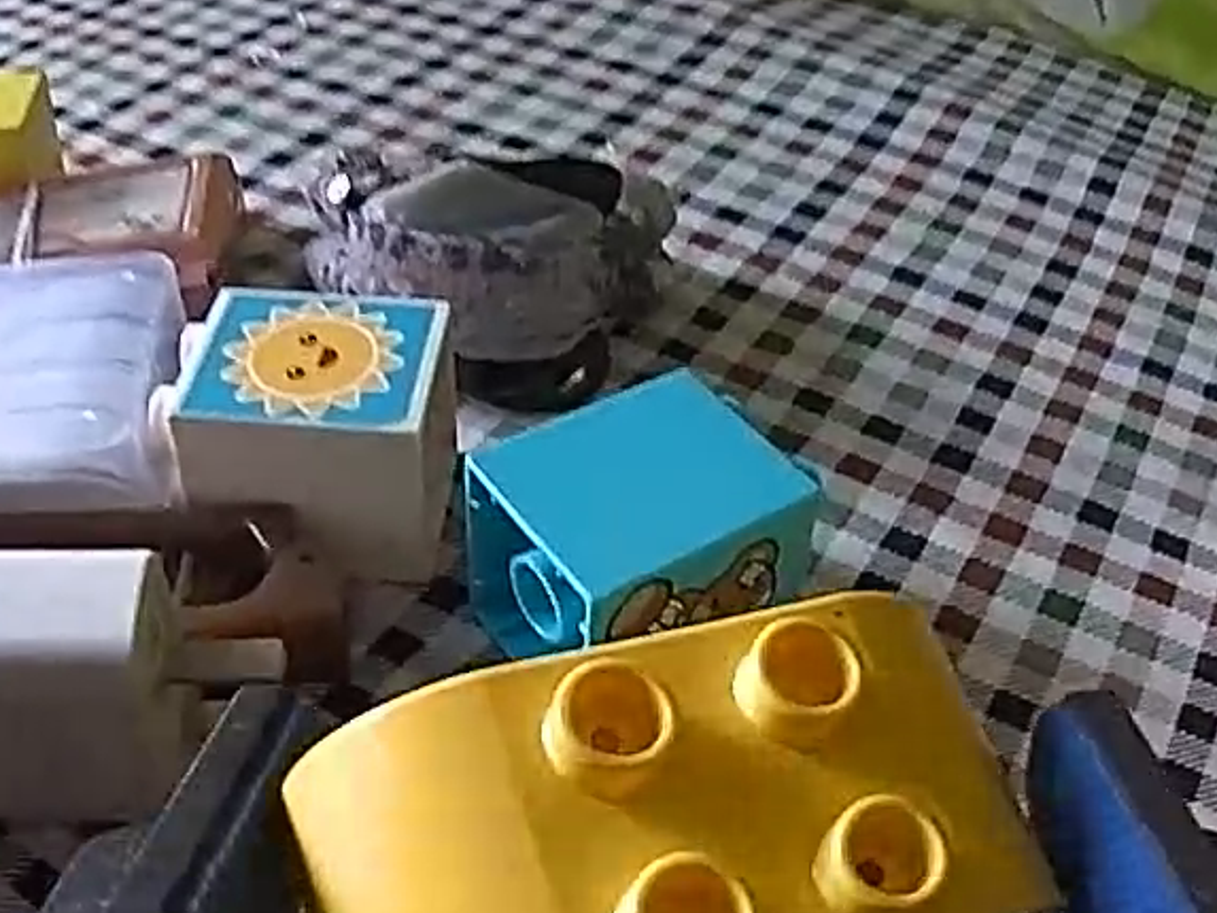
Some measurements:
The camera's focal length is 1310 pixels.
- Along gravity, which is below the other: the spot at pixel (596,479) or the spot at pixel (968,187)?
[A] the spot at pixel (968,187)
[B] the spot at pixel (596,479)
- A
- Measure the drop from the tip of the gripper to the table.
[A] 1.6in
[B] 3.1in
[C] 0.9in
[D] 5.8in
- A
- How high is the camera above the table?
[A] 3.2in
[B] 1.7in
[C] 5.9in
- C
